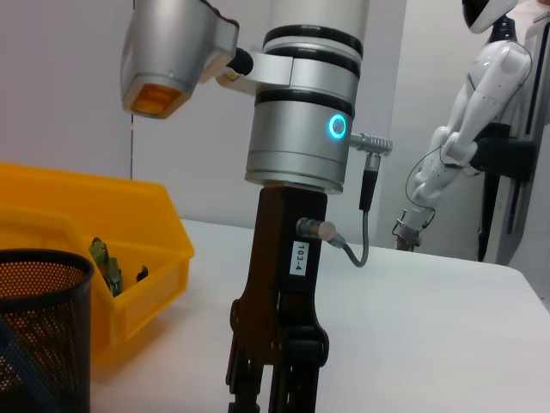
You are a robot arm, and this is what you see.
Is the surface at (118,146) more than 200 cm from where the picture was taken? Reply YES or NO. NO.
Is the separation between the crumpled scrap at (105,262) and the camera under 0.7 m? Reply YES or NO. YES.
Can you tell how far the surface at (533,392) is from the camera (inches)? 16.4 in.
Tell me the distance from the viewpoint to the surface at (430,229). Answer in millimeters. 2565 mm.
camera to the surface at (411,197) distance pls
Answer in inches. 81.0 in.
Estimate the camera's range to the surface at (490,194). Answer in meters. 2.301 m.
